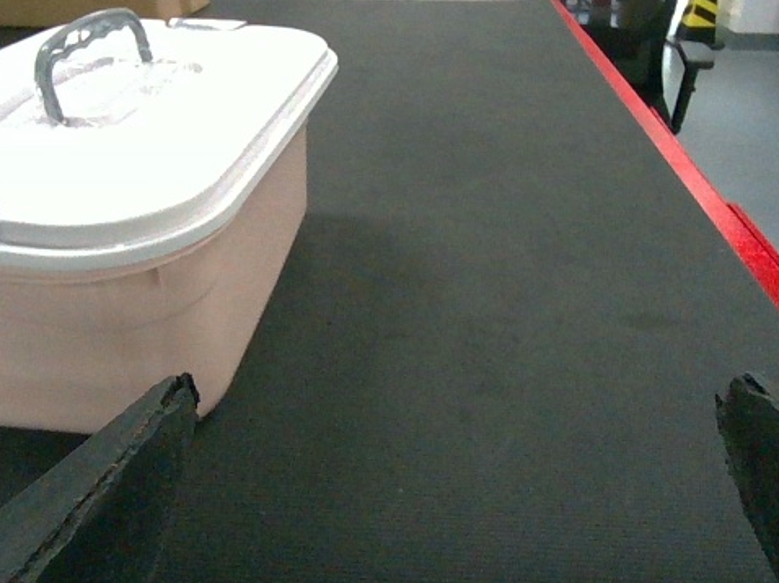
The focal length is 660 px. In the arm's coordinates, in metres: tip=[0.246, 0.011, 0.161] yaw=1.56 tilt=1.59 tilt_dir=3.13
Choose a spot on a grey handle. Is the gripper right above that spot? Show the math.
Grey handle: at (83, 30)
Spot straight below the gripper: below the picture
Offset right in the picture ≈ -0.194 m
Offset up in the picture ≈ 0.315 m
Picture right, in the arm's axes = (cos(yaw), sin(yaw)) = (cos(1.56), sin(1.56)) = (0.011, 1.000)
Picture up, in the arm's axes = (-sin(yaw), cos(yaw)) = (-1.000, 0.011)
Move = offset right · picture right + offset up · picture up = -0.194 · (0.011, 1.000) + 0.315 · (-1.000, 0.011) = (-0.317, -0.191) m
Goal = tip + move = (0.246, 0.011) + (-0.317, -0.191) = (-0.071, -0.180) m
Length of the move = √((-0.317)² + (-0.191)²) = 0.370 m
Lined up (within 0.02 m)? 0.370 ≥ 0.02, so no
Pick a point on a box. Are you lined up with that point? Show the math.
Box: at (83, 282)
Spot straight below the gripper: below the picture
Offset right in the picture ≈ -0.136 m
Offset up in the picture ≈ 0.147 m
Picture right, in the arm's axes = (cos(yaw), sin(yaw)) = (cos(1.56), sin(1.56)) = (0.011, 1.000)
Picture up, in the arm's axes = (-sin(yaw), cos(yaw)) = (-1.000, 0.011)
Move = offset right · picture right + offset up · picture up = -0.136 · (0.011, 1.000) + 0.147 · (-1.000, 0.011) = (-0.148, -0.134) m
Goal = tip + move = (0.246, 0.011) + (-0.148, -0.134) = (0.098, -0.123) m
Length of the move = √((-0.148)² + (-0.134)²) = 0.200 m
Lined up (within 0.02 m)? 0.200 ≥ 0.02, so no
